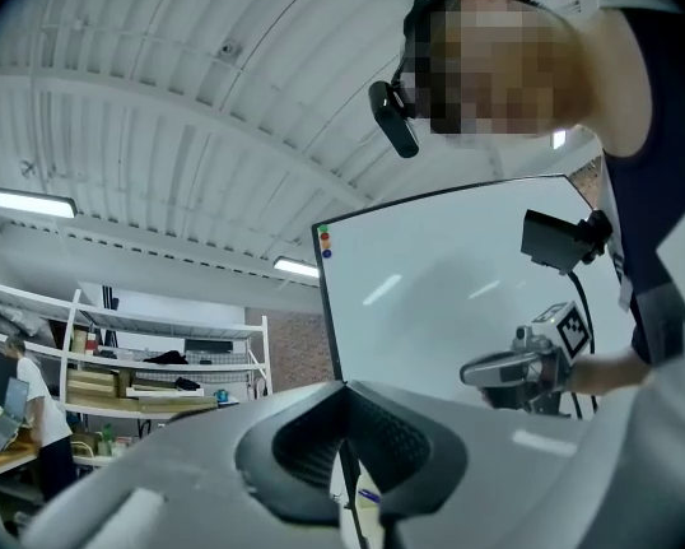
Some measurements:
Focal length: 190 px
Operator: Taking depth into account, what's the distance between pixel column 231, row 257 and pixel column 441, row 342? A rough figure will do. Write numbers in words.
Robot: Two hundred forty-four centimetres
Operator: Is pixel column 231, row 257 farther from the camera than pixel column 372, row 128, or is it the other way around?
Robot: Pixel column 231, row 257
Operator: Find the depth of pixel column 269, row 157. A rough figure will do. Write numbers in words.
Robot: One hundred twenty-two centimetres
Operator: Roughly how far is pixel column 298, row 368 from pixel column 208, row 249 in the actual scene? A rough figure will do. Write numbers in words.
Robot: Three hundred twenty-eight centimetres
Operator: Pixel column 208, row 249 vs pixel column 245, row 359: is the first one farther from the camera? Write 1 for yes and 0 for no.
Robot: 0
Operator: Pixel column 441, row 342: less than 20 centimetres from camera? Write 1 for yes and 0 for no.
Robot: 0
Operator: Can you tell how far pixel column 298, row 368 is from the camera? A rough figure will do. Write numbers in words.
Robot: Four hundred six centimetres
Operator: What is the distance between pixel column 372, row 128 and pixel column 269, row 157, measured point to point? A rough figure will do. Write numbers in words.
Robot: Eighty-three centimetres
